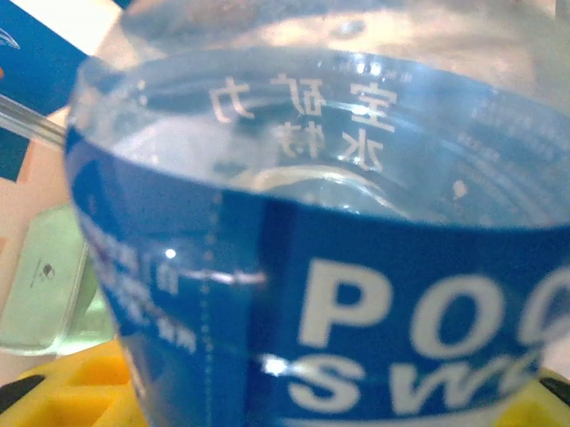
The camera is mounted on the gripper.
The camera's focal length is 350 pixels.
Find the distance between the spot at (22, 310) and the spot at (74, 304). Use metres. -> 0.143 m.
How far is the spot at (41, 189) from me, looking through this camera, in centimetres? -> 72.8 cm.
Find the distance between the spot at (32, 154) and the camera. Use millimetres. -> 722 mm.
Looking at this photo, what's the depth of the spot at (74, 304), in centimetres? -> 52.7 cm.
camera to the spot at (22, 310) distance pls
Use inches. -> 23.2 in.
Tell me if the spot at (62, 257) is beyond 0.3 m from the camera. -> Yes.
